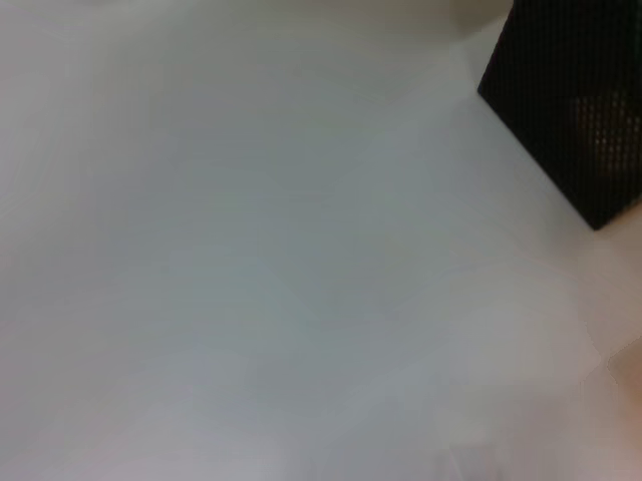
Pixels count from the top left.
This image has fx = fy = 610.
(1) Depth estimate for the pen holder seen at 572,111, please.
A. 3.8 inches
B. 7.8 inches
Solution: B
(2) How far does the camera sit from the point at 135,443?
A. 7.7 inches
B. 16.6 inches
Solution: A
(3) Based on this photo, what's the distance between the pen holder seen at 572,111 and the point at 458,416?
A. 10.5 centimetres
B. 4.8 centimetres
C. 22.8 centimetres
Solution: A
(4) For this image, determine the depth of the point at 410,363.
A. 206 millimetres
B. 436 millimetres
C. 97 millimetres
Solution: A
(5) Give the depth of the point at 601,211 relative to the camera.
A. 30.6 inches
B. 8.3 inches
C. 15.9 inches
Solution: B
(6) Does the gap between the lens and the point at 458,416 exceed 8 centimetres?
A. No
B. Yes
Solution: B
